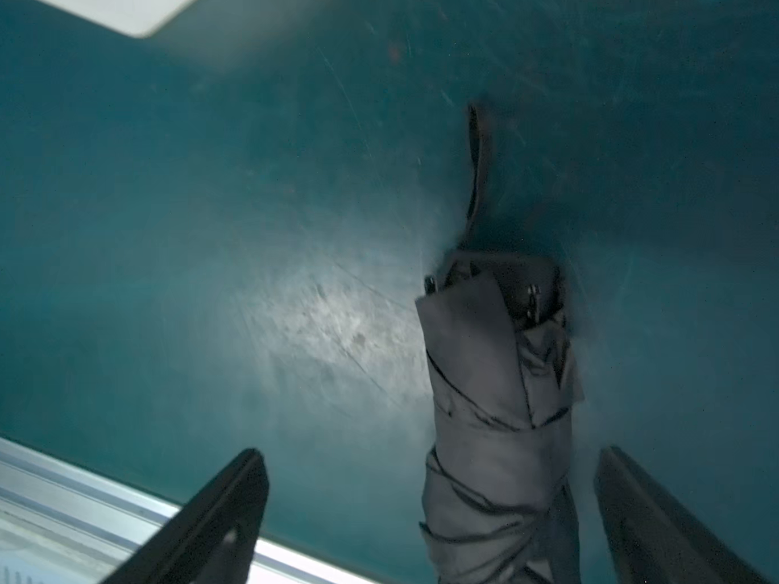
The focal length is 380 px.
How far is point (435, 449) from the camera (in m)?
0.17
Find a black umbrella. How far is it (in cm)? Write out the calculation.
Location: (497, 400)
Edges: (427, 364), (574, 361)
Size in pixels = sqrt((574 - 427)^2 + (364 - 361)^2) = 147 px
Actual size ≈ 6.1 cm
Distance from the camera = focal length * actual size / size in pixels = 380 * 6.1 / 147 = 15.8 cm
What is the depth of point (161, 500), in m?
0.26
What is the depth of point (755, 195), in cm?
17.5
